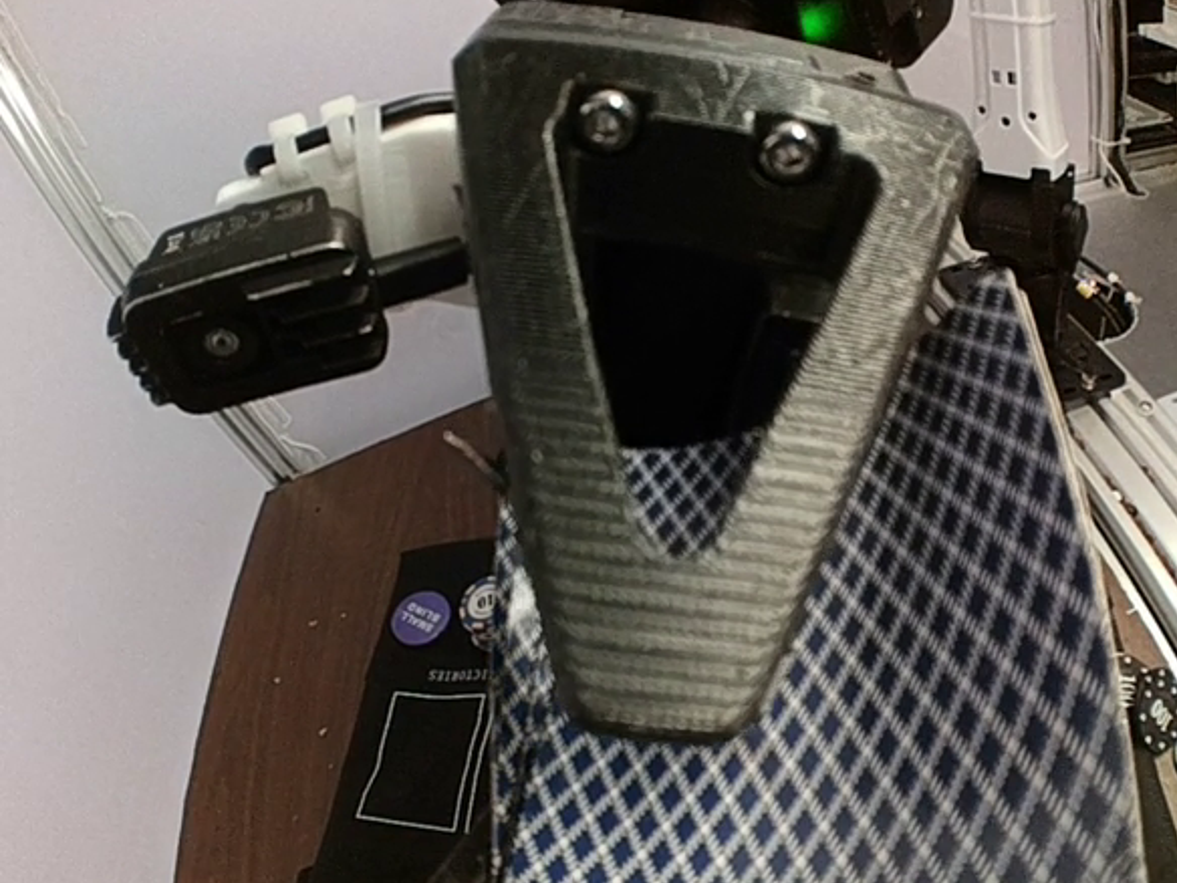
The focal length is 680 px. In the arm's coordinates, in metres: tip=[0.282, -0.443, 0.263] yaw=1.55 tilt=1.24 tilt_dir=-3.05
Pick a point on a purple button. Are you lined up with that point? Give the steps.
Purple button: pixel (418, 621)
Spot straight below the gripper: below the image
Offset right in the image ≈ -0.274 m
Offset up in the image ≈ 0.222 m
Image right, in the arm's axes = (cos(yaw), sin(yaw)) = (cos(1.55), sin(1.55)) = (0.021, 1.000)
Image up, in the arm's axes = (-sin(yaw), cos(yaw)) = (-1.000, 0.021)
Move = offset right × image right + offset up × image up = -0.274 × (0.021, 1.000) + 0.222 × (-1.000, 0.021) = (-0.228, -0.269) m
Goal = tip + move = (0.282, -0.443) + (-0.228, -0.269) = (0.054, -0.712) m
Length of the move = √((-0.228)² + (-0.269)²) = 0.353 m
Lined up (within 0.02 m)? 0.353 ≥ 0.02, so no
